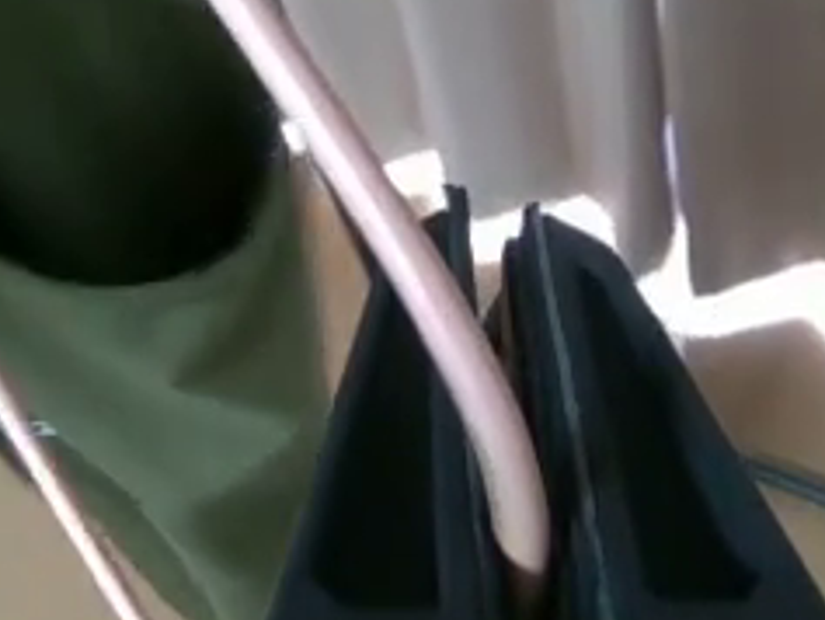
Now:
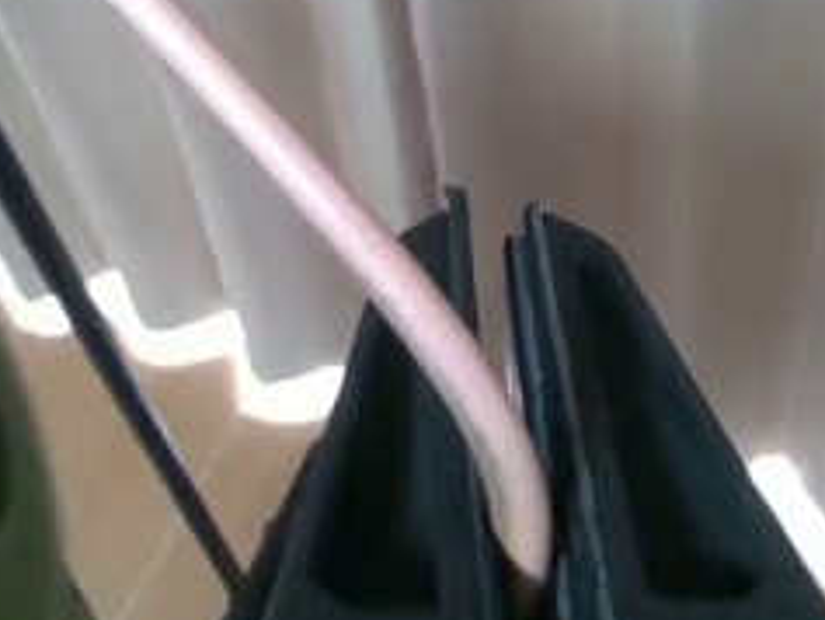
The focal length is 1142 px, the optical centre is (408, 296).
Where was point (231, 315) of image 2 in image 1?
[432, 155]
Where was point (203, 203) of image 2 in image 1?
[417, 28]
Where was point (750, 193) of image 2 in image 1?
out of view
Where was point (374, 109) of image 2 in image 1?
out of view
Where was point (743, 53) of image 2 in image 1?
out of view
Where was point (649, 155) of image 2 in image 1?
out of view
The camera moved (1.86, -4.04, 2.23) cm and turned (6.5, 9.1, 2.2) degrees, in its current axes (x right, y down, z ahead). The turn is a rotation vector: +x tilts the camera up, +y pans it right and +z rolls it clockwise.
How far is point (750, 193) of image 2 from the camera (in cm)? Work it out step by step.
Match in image 1: out of view, so can't triangulate
Depth by eye ≈ 88.2 cm
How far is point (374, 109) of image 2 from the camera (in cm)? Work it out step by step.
Match in image 1: out of view, so can't triangulate
Depth by eye ≈ 90.6 cm
